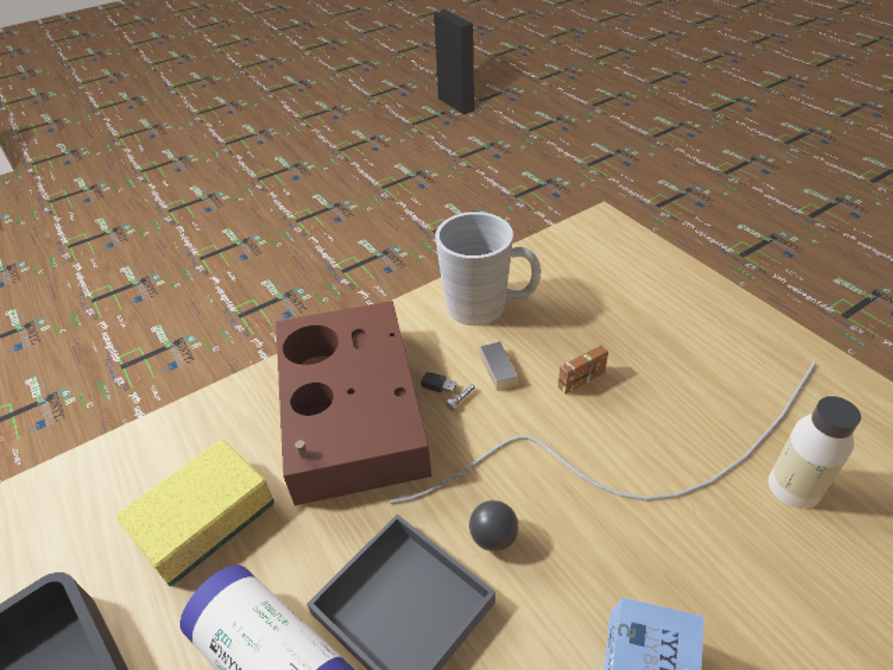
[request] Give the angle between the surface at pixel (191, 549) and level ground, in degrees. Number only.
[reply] 89
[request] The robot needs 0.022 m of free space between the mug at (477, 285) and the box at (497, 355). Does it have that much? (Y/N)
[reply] Y
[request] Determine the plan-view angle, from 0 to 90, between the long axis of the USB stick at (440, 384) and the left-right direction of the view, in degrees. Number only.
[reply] 20
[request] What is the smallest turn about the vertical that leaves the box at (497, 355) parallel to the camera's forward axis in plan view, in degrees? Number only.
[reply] 14
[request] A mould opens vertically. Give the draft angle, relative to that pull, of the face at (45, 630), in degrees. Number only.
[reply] 90
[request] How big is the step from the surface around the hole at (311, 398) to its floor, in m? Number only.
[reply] 0.034
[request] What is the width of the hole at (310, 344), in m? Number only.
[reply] 0.055
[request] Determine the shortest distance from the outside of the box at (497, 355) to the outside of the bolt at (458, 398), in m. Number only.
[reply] 0.020
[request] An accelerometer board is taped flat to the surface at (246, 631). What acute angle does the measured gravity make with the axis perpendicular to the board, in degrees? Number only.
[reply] 6
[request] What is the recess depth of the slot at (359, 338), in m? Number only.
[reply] 0.006
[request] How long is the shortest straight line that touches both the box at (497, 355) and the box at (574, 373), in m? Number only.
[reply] 0.039
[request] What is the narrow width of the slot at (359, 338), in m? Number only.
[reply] 0.014
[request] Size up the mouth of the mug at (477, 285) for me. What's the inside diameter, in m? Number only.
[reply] 0.071
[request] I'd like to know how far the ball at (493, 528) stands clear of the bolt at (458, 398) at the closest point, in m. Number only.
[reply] 0.116
